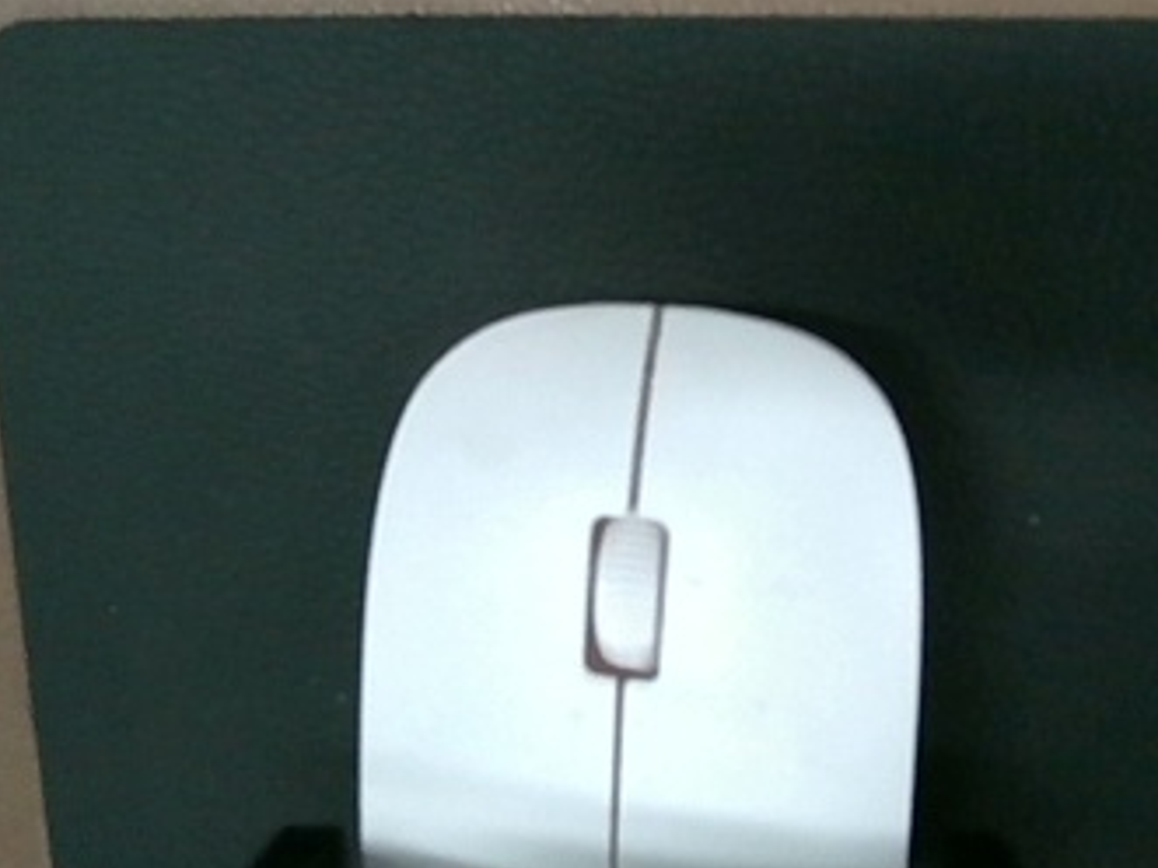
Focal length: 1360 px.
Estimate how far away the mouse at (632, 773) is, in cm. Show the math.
Real size ≈ 5.9 cm
Endpoints: (357, 765), (913, 782)
Size in pixels = √((913 − 357)² + (782 − 765)²) = 556 px
Distance = focal length × real size / size in pixels = 1360 × 5.9 / 556 = 14.4 cm
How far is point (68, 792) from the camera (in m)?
0.17
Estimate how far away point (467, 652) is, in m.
0.14
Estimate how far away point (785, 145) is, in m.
0.14
